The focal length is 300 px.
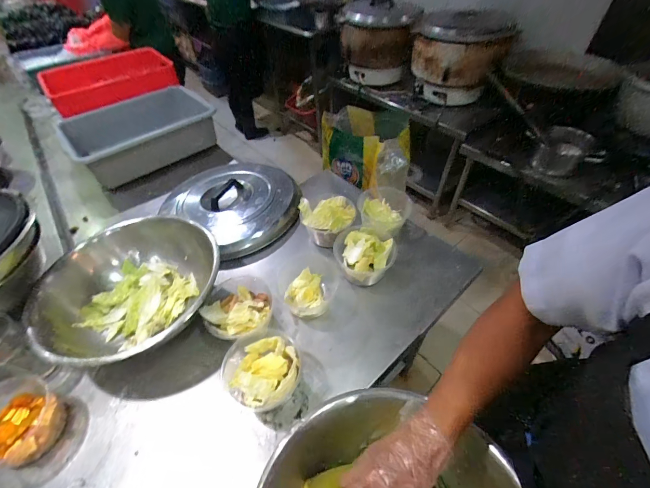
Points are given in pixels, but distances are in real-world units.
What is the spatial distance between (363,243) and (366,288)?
111 millimetres

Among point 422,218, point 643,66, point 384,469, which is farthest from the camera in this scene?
point 422,218

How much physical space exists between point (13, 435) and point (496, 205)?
1.767 meters

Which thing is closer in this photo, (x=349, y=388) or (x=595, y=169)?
(x=349, y=388)

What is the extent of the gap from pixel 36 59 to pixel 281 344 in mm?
2108

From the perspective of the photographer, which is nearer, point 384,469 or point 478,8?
point 384,469

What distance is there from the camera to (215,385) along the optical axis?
2.040 ft

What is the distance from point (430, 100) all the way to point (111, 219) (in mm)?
1482

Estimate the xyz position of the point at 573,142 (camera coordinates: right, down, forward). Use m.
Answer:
(1.028, -0.419, 1.238)

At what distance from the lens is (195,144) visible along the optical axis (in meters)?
1.117

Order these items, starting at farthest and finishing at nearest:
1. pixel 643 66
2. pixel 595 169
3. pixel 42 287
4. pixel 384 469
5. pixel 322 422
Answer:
pixel 595 169, pixel 643 66, pixel 42 287, pixel 322 422, pixel 384 469

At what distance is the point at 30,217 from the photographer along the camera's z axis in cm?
66.2

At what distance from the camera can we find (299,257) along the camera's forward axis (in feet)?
2.603

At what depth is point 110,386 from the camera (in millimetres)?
588

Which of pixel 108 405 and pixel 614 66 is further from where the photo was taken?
pixel 614 66

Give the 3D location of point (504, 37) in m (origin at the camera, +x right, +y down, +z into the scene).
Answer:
(0.770, -0.884, 1.285)

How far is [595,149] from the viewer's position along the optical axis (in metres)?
1.207

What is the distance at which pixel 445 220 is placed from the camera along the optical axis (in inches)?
73.15

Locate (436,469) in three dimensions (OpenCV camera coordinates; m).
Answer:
(0.140, 0.283, 0.376)

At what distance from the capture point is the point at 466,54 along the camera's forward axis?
129.1cm

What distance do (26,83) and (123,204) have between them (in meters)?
0.819

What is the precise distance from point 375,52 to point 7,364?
186.8 cm

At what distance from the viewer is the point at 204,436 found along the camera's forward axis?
56.4cm
